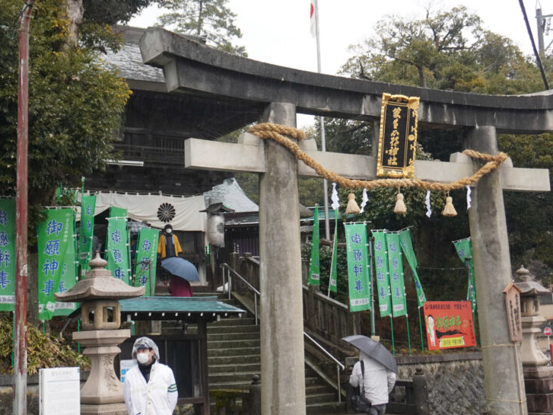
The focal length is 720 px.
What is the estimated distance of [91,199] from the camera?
1541 cm

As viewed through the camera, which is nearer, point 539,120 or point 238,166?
point 238,166

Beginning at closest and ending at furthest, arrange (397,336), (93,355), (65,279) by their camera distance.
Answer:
(93,355) < (65,279) < (397,336)

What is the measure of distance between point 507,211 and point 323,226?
33.3ft

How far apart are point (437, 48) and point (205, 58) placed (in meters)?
25.4

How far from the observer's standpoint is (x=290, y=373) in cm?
1170

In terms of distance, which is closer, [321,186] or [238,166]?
[238,166]

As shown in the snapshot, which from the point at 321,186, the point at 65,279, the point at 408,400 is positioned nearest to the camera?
the point at 65,279

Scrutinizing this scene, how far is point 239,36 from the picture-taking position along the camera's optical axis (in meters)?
45.1

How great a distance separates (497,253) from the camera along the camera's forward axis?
1464cm

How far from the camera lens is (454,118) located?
1478 centimetres

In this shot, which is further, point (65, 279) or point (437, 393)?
point (437, 393)

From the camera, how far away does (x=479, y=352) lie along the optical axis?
70.1 feet

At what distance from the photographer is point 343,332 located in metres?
19.3

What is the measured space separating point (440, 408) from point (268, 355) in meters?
9.36

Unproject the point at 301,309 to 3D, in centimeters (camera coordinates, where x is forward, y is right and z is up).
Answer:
(1200, 41, -169)

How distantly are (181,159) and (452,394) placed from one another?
11.5 metres

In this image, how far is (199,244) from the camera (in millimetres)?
25905

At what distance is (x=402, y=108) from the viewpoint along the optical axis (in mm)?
13831

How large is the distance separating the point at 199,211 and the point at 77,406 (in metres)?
16.4

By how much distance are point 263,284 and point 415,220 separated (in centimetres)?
1351

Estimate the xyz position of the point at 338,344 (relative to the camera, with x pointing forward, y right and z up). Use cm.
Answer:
(1937, 164, -365)

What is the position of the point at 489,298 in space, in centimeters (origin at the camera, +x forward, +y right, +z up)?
(1450, 421, -179)
